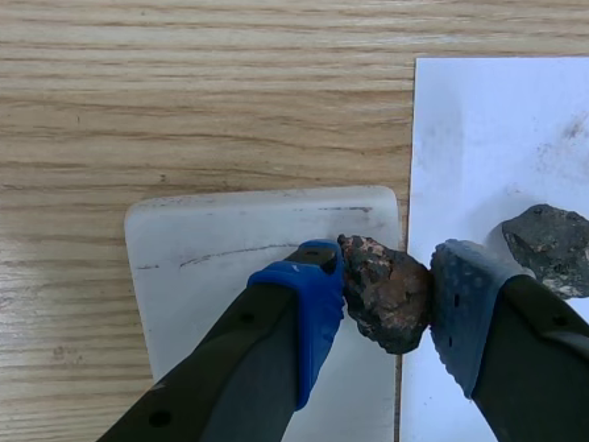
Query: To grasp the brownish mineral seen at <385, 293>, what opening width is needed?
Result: about 0.9 inches
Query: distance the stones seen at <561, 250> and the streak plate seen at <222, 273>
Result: about 3.1 inches
